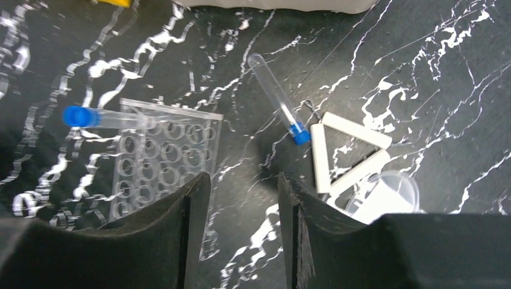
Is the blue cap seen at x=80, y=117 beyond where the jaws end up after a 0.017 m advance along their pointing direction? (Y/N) Y
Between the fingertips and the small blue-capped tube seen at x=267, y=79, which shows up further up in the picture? the small blue-capped tube seen at x=267, y=79
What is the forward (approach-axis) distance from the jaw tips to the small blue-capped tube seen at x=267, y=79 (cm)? 10.2 cm
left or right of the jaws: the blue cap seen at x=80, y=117 left
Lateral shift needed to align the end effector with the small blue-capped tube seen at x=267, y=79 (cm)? right: 1.9 cm
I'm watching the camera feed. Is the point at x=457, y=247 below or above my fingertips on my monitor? below
